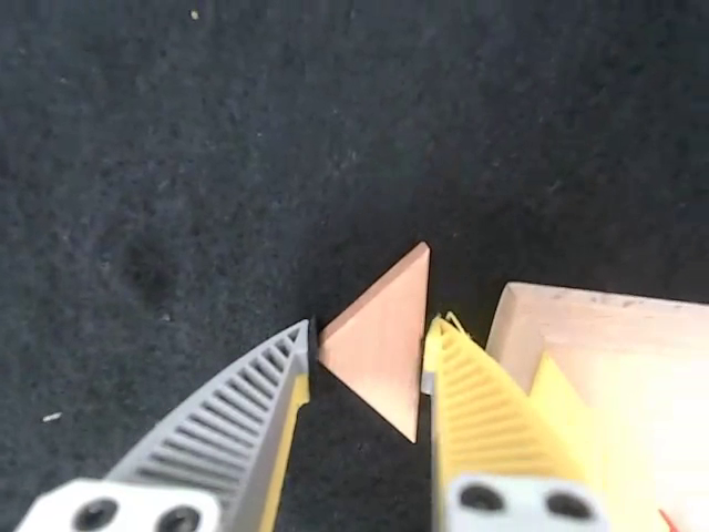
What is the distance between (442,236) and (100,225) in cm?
6.8

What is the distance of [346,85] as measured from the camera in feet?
0.30

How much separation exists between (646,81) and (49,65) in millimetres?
107

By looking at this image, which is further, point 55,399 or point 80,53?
point 55,399

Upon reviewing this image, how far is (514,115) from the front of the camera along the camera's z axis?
0.09 metres

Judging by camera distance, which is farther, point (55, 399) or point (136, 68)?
point (55, 399)

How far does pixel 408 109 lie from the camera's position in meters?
0.09

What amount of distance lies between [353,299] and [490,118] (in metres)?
0.04

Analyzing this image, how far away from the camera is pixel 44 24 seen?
88 mm

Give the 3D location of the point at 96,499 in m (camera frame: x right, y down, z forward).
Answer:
(-0.035, 0.034, 0.072)

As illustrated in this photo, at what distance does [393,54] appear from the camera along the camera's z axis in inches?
3.51

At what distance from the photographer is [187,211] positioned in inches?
3.91

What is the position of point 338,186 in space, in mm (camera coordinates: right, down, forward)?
(-1, -14, 97)

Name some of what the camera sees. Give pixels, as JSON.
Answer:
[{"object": "tan triangle", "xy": [382, 355]}]

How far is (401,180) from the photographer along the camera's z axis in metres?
0.10

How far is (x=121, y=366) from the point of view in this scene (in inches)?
4.41

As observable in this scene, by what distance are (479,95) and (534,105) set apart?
0.034 ft
